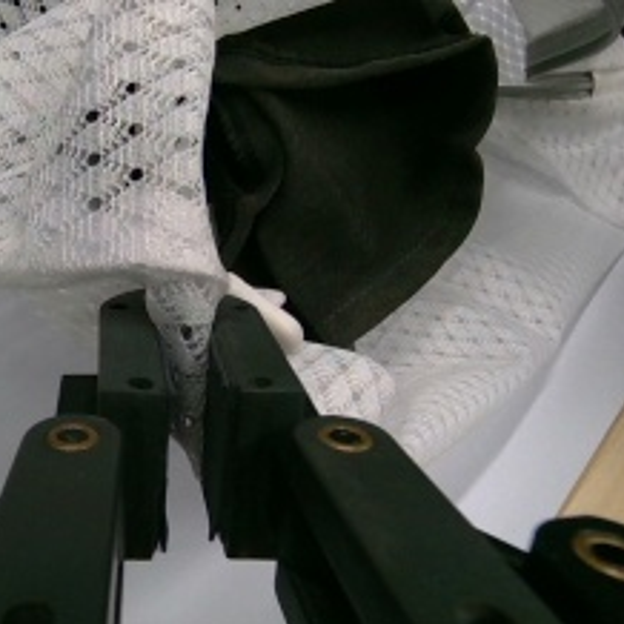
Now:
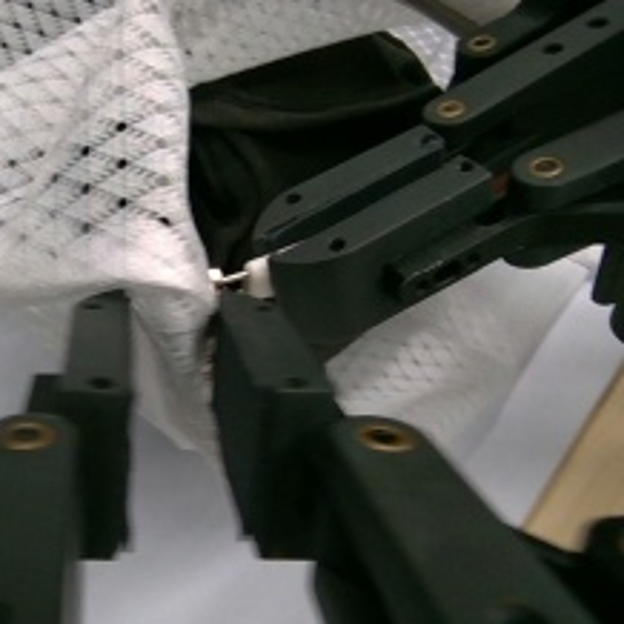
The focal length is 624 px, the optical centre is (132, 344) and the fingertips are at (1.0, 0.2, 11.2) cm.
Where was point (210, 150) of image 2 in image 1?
[233, 111]
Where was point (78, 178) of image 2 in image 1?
[84, 148]
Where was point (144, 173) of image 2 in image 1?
[160, 137]
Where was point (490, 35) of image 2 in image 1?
out of view
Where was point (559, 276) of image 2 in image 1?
[606, 236]
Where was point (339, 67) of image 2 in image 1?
[374, 17]
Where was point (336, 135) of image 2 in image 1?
[372, 91]
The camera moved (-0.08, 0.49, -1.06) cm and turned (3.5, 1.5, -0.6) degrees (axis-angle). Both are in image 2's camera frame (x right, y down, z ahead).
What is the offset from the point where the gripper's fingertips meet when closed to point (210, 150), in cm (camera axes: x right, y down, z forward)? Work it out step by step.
Same point in image 1: (233, 111)
Lens distortion: small
With the camera's turn undone = (233, 111) rotated by (-3.5, -1.5, 0.6) degrees = (217, 155)
Shift in x = 217 - 210 = 7 px, too small to triangulate
Depth by eye ≈ 19.4 cm
Right of the camera = (x - centre x) · depth / focal length = (210 - 132) · 19.4 / 624 = 2.4 cm
Down from the camera = (y - centre y) · depth / focal length = (150 - 344) · 19.4 / 624 = -6.0 cm
From the fingertips = (right, down, depth) - fingertips = (2.4, -6.0, 19.4) - (1.0, 0.2, 11.2) = (1.4, -6.2, 8.2) cm
If I closed now, would that point be between the fingertips? no
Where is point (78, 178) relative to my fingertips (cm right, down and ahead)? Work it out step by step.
Same point in image 1: (84, 148)
Lens distortion: small, but there's too little parallax to triangulate reliably
Depth by eye ≈ 11.5 cm
Right of the camera = (x - centre x) · depth / focal length = (78 - 132) · 11.5 / 624 = -1.0 cm
Down from the camera = (y - centre y) · depth / focal length = (178 - 344) · 11.5 / 624 = -3.1 cm
From the fingertips = (right, down, depth) - fingertips = (-1.0, -3.1, 11.5) - (1.0, 0.2, 11.2) = (-2.0, -3.3, 0.3) cm
If I closed now, would that point be between the fingertips? no
